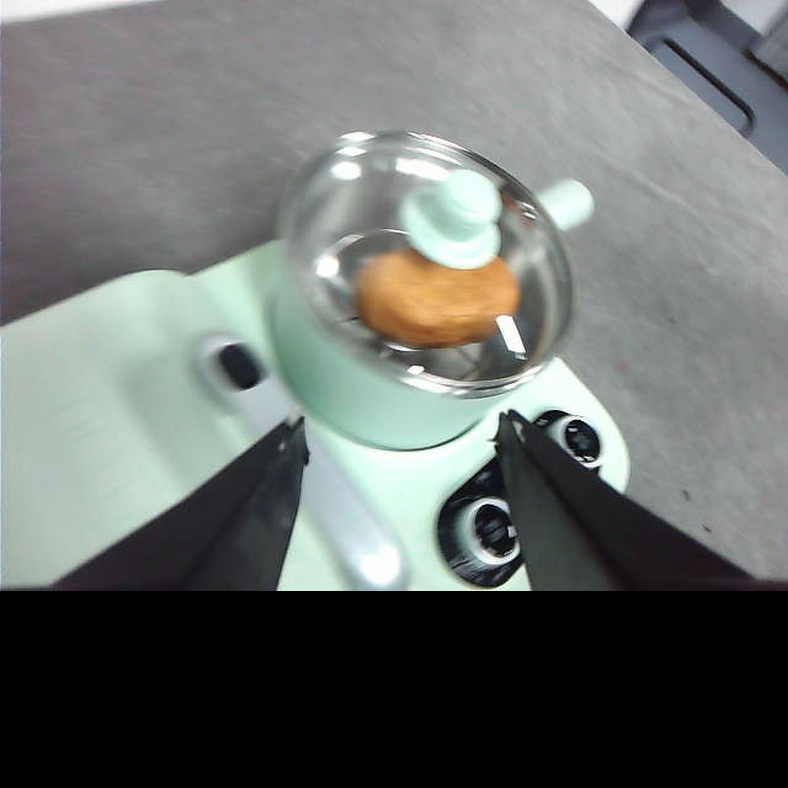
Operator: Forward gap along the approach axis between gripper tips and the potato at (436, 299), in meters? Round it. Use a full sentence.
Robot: For the fingertips to be even with the potato at (436, 299), the arm must advance 0.16 metres.
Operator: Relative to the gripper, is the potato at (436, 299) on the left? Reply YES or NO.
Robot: NO
